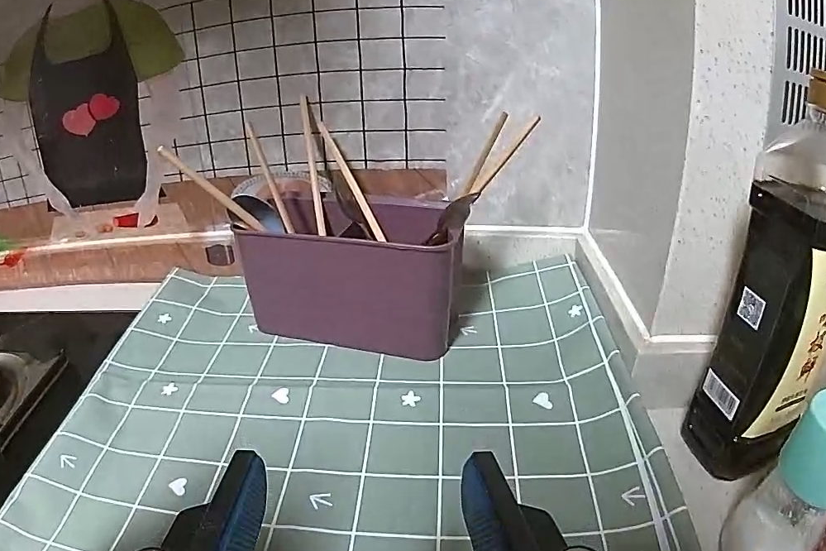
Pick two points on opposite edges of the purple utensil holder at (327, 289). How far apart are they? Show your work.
True size ≈ 18.5 cm
Edge pixels: (240, 265), (459, 283)
Size in the image = √((459 - 240)² + (283 - 265)²) = 220 px
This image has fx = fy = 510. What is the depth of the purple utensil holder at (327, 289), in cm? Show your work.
Depth = focal length × true size / size in the image = 510 × 18.5 / 220 = 42.9 cm
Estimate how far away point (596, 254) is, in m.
0.444
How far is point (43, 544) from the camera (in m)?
0.267
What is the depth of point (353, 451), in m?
0.337
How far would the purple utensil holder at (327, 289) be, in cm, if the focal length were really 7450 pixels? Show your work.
Depth = focal length × true size / size in the image = 7450 × 18.5 / 220 = 626.5 cm
